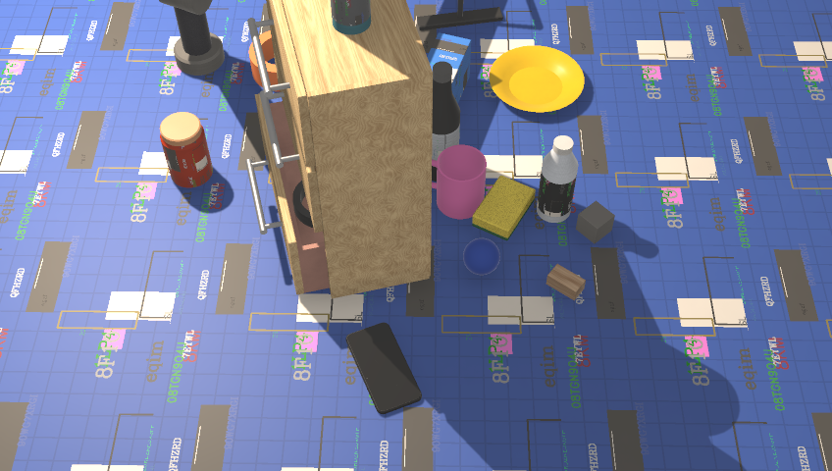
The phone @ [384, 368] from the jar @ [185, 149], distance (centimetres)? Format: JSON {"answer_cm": 48}
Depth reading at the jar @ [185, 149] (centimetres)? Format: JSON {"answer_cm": 173}
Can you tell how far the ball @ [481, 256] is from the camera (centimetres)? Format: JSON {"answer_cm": 165}
